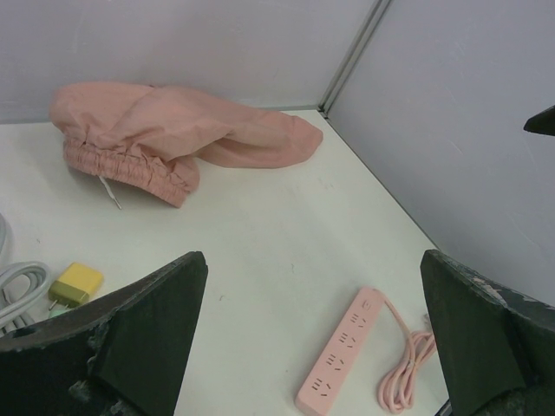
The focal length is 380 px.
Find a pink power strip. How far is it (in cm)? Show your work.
Location: (316, 396)
Endpoints: (326, 344), (354, 360)
Size in the image = sqrt((354 - 326)^2 + (360 - 344)^2) = 32 px
Physical size: about 4.3 cm
Distance = focal length * physical size / size in the image = 380 * 4.3 / 32 = 51.1 cm
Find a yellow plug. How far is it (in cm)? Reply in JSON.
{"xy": [73, 289], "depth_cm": 43.1}
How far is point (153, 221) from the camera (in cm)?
56.7
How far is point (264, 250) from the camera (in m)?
0.62
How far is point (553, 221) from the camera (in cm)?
74.5
